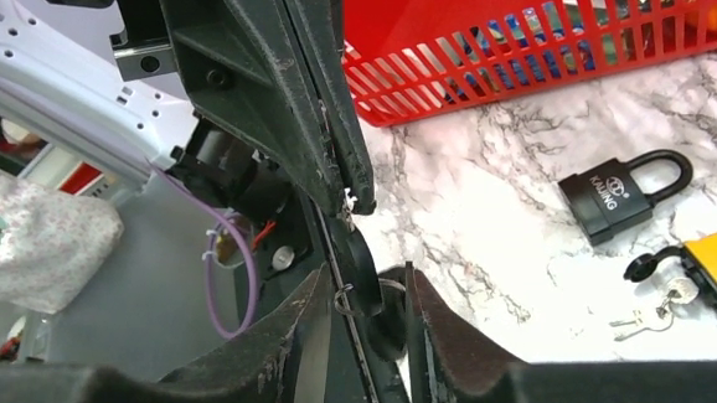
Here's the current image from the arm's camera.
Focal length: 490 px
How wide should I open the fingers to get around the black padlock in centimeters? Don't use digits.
five centimetres

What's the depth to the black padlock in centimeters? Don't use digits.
thirty-five centimetres

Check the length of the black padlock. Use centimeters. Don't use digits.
nine centimetres

